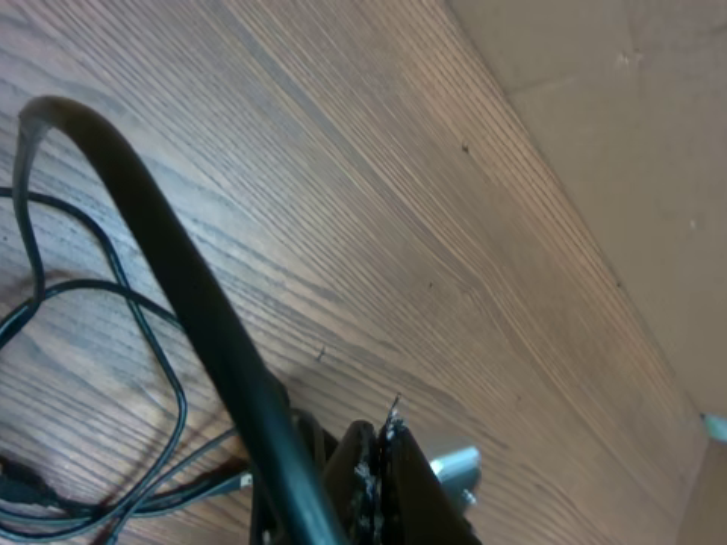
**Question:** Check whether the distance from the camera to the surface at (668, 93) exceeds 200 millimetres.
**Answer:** Yes

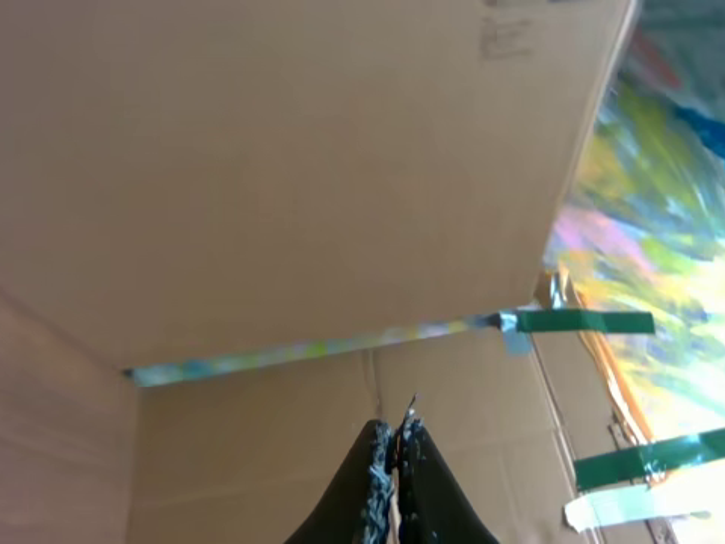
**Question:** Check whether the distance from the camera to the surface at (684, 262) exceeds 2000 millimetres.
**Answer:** No

